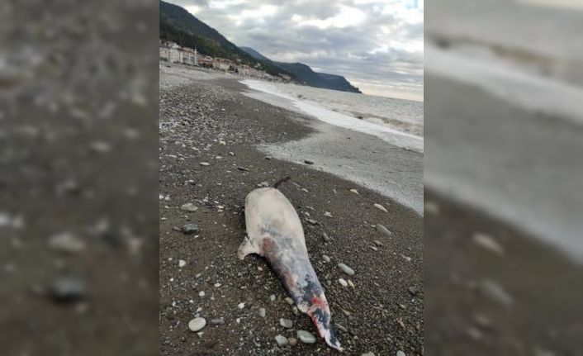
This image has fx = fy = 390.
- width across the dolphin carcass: 38 cm
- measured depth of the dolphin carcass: 220 cm
